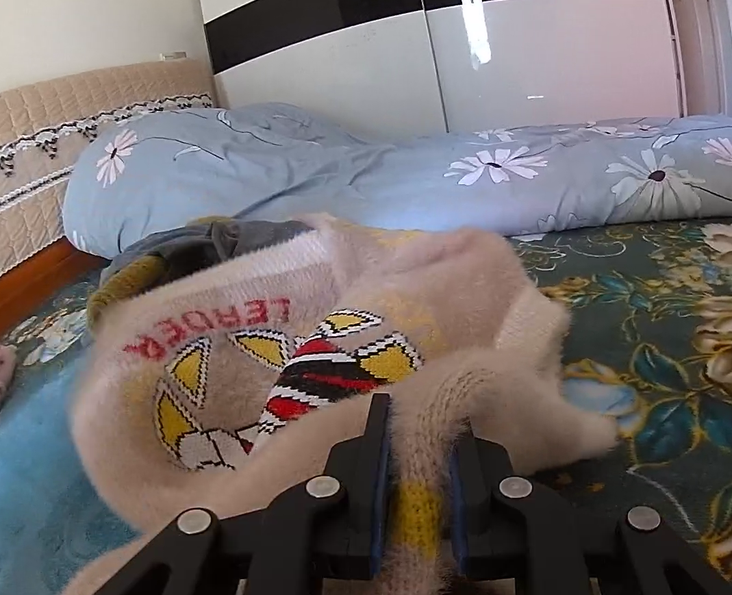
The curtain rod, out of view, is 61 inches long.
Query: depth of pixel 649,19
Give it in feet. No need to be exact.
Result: 4 ft
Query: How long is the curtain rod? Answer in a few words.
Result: 61 inches
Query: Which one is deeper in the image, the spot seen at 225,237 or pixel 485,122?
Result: pixel 485,122
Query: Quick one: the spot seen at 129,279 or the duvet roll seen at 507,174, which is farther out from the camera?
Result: the duvet roll
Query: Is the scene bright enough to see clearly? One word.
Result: Yes
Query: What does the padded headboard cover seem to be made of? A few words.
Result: Quilted beige fabric
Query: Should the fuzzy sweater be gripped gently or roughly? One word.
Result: Gently
